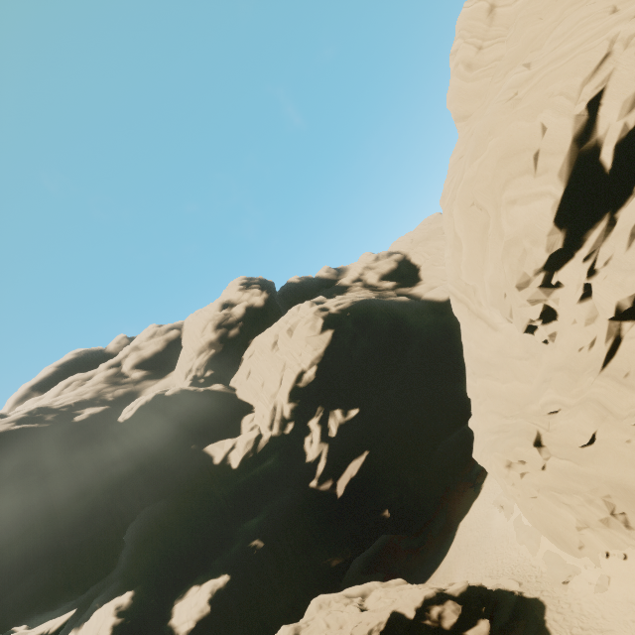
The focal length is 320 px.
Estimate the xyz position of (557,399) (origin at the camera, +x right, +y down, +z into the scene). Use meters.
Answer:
(14.36, 4.91, 19.03)

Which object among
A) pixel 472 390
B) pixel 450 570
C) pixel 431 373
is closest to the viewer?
pixel 472 390

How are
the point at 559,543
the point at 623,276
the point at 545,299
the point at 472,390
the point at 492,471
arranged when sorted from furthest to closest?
the point at 472,390 → the point at 492,471 → the point at 559,543 → the point at 545,299 → the point at 623,276

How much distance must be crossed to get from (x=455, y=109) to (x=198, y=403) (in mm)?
58889

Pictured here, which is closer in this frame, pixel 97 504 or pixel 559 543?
pixel 559 543

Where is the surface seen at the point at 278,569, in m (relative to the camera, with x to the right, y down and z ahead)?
(-4.62, 29.63, 37.41)

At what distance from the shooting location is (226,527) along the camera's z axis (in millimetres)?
42562

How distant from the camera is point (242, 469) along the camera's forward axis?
157 ft

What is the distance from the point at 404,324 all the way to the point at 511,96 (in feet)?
147

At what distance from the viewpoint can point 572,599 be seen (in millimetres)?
17281

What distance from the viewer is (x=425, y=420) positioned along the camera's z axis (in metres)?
49.6

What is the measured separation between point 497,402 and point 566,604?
37.4 feet

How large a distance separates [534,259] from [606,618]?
1766 cm

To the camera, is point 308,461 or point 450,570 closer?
point 450,570

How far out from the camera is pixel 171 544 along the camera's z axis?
4000cm

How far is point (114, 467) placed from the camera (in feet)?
174

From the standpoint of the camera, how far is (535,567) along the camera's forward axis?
21031mm

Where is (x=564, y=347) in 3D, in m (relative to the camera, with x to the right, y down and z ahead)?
(14.22, 1.75, 18.31)

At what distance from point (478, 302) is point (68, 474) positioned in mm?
65150

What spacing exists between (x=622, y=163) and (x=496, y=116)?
21.7 ft

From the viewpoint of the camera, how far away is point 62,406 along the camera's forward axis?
2515 inches

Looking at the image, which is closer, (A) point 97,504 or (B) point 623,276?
(B) point 623,276

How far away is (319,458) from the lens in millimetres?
47406
